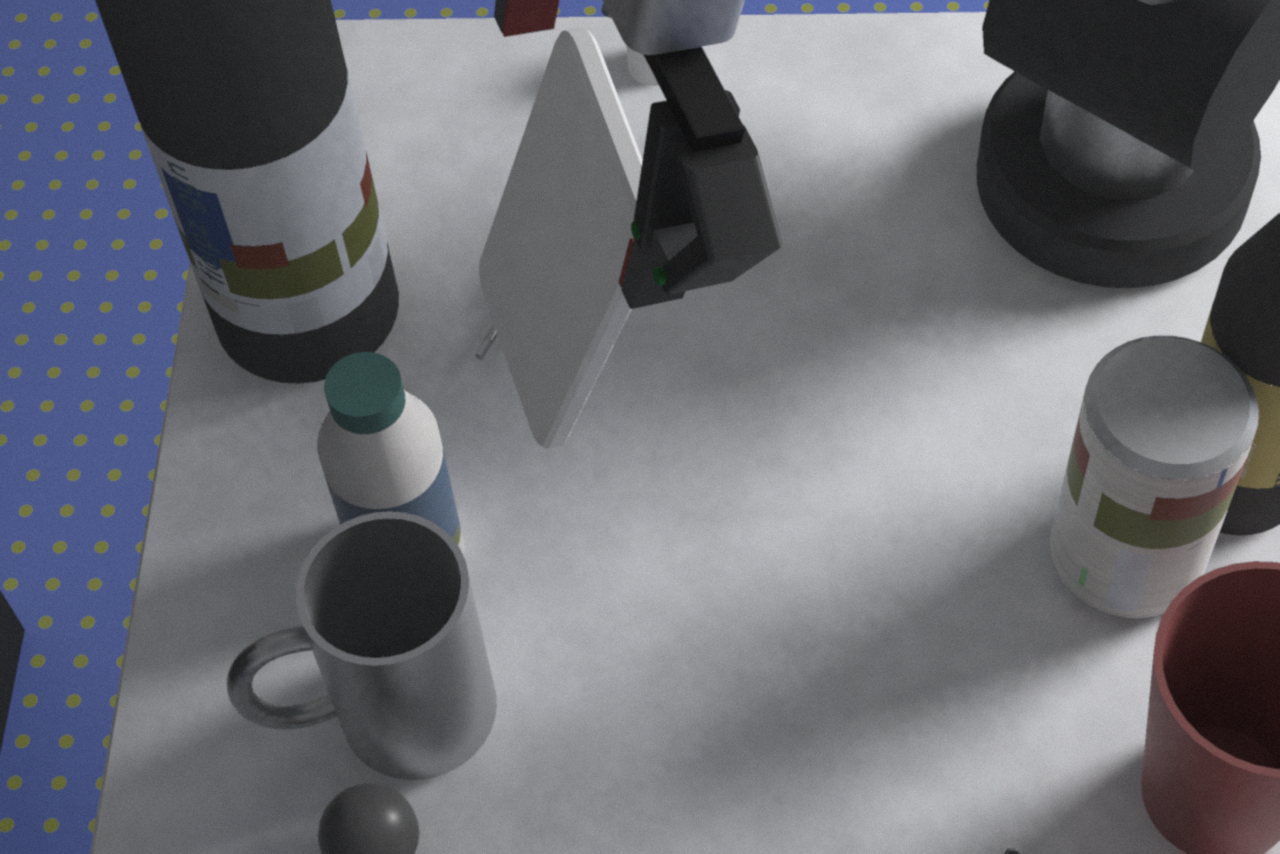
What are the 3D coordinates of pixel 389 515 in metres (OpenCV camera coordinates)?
(-0.097, 0.034, 0.833)

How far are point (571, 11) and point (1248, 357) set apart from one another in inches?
52.76

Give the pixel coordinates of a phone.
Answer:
[563,238]

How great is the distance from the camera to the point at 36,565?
5.831 feet

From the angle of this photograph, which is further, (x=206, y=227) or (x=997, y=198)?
(x=997, y=198)

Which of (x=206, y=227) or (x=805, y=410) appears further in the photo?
(x=805, y=410)

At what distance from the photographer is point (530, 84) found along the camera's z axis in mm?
1089

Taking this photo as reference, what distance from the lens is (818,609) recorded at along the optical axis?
36.31 inches

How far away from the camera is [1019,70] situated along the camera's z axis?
951mm

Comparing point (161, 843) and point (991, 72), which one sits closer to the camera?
point (161, 843)

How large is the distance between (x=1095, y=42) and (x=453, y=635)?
0.367 m

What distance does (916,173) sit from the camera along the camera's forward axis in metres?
1.047

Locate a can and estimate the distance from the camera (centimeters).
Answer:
[1150,473], 81.5 centimeters

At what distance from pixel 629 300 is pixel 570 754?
1.210 ft

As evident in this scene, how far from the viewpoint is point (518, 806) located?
0.880 meters

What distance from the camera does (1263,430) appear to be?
0.863 meters

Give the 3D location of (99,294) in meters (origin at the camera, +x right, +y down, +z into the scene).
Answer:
(-0.482, -0.118, 1.924)

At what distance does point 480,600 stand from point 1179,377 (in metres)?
0.309

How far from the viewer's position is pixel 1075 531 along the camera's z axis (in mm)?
883
